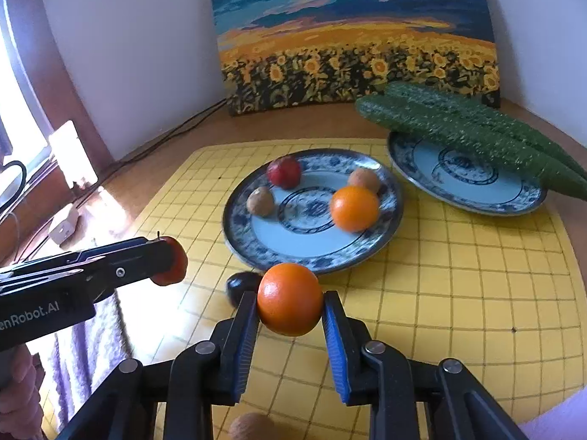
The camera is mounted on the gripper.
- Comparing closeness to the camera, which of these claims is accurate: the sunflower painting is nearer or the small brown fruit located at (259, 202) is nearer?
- the small brown fruit is nearer
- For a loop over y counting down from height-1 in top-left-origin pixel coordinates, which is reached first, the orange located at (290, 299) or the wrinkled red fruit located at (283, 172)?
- the orange
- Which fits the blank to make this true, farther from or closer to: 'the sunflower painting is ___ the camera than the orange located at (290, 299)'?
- farther from
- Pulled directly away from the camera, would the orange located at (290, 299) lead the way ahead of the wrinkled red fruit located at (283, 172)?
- no
